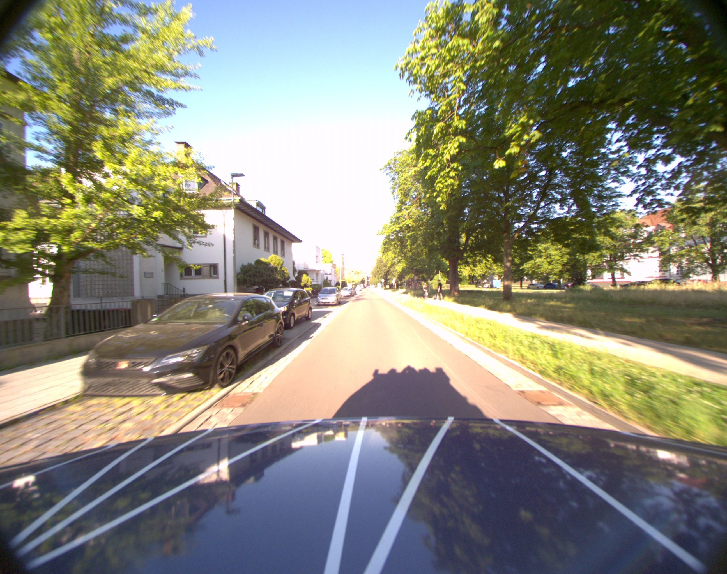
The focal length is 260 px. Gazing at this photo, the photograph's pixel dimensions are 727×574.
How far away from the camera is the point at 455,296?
81.2ft

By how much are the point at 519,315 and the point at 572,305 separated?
19.0 ft

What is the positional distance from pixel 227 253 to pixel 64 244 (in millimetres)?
13587

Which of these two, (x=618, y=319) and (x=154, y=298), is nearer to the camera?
(x=618, y=319)

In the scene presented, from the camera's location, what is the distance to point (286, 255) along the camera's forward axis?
101ft

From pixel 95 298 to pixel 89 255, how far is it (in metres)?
13.2

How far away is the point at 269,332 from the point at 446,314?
33.6ft

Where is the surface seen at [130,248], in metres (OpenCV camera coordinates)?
(-6.53, -1.14, 7.12)

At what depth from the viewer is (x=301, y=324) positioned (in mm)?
11424

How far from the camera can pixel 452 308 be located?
19.3 meters

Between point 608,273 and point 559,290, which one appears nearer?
point 608,273

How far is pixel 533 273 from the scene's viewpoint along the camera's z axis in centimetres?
4527

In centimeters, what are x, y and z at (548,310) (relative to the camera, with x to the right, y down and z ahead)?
(960, 108, 1334)

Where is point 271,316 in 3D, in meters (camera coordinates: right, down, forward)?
(-2.34, 0.66, 6.35)

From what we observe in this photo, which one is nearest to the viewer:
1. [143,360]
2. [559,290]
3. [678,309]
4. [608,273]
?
[143,360]

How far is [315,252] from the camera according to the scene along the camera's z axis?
4895 cm

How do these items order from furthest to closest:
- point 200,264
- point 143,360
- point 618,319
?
point 200,264 → point 618,319 → point 143,360

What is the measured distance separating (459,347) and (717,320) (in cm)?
980

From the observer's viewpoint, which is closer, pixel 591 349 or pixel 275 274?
pixel 591 349

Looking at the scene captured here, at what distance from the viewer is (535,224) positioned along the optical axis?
47.2 ft

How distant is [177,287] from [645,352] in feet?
78.6

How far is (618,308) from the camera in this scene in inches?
494

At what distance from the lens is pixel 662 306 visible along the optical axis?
11.0 meters
